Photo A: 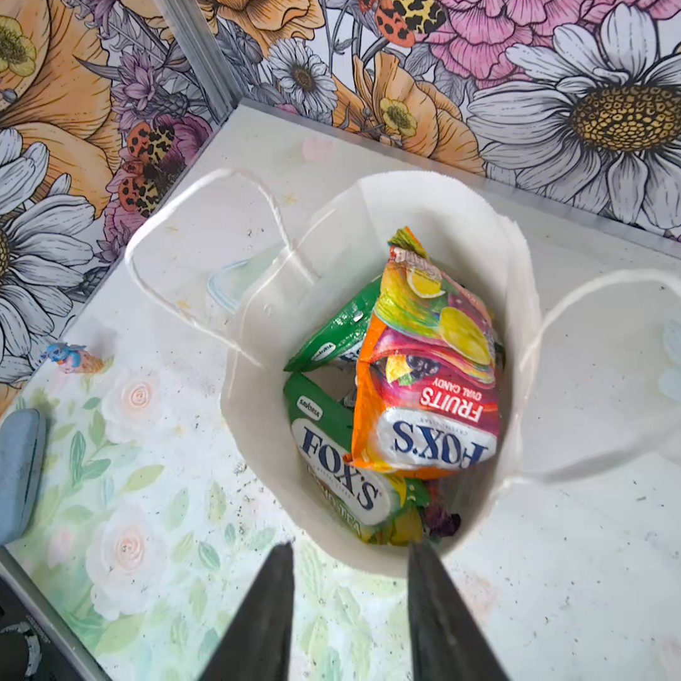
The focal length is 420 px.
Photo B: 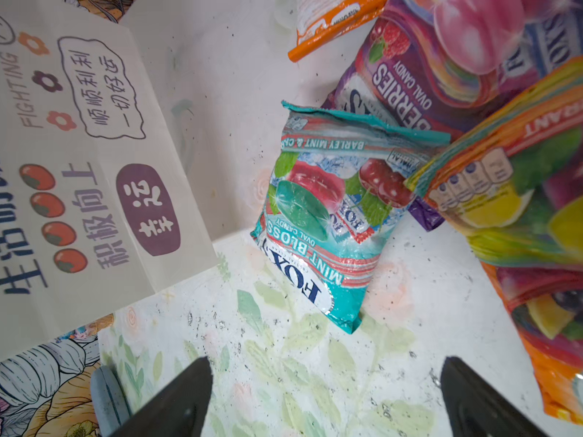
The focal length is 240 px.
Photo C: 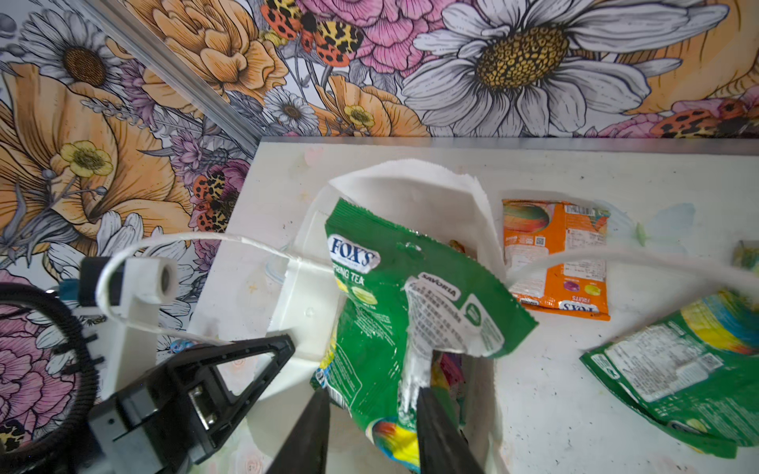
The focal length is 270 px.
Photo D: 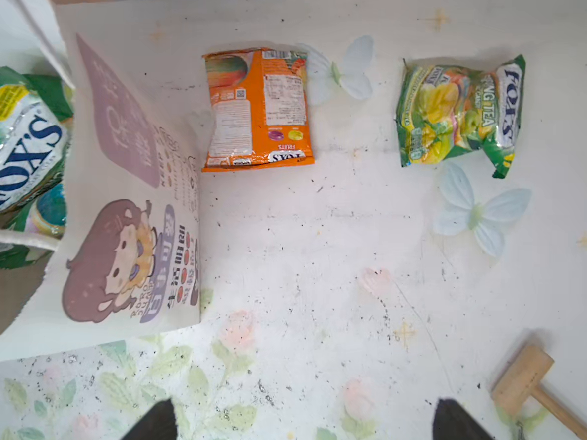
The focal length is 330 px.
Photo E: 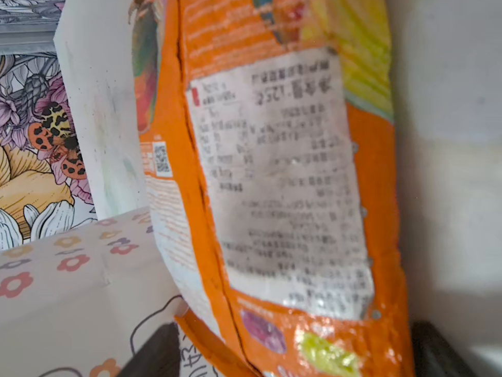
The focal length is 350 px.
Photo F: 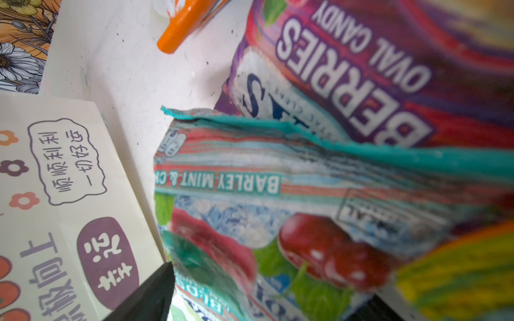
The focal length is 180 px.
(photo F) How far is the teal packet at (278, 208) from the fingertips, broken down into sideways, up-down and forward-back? right by 0.8 cm, then up by 5.5 cm, then back by 2.0 cm
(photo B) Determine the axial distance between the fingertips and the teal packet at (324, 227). 9.2 cm
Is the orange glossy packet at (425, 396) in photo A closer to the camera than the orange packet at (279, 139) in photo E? no
